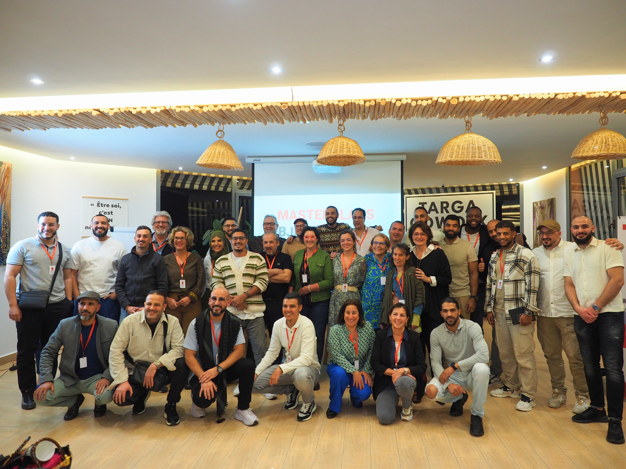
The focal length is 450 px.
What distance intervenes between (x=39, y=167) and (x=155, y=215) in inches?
128

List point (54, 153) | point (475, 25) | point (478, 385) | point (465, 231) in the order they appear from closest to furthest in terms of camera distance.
1. point (475, 25)
2. point (478, 385)
3. point (465, 231)
4. point (54, 153)

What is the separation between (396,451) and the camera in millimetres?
3162

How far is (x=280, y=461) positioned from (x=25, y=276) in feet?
9.47

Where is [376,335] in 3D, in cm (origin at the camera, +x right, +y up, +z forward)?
(55, -87, 389)

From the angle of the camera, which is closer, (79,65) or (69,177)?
(79,65)

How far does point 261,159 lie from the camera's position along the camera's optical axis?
7383 millimetres

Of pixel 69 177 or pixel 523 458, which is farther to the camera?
pixel 69 177

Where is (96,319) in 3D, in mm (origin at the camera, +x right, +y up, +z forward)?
(-1877, -739, 3912)

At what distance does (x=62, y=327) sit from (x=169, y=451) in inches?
57.2

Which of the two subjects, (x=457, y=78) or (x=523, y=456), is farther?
(x=457, y=78)

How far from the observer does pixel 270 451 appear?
125 inches

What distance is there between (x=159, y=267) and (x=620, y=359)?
3.99m

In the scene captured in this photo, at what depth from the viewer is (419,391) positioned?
3.96 metres

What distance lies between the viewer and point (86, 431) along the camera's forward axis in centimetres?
353

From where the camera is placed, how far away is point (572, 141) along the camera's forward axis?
20.0ft

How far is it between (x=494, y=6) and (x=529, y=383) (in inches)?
121

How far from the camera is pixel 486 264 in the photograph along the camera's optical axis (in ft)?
15.9

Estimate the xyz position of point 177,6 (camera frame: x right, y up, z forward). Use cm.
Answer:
(-82, 138, 273)

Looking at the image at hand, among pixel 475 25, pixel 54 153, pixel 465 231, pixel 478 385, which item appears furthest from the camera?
pixel 54 153

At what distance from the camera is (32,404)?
4027 mm

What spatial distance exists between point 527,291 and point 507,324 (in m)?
0.36

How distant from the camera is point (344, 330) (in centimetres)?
397
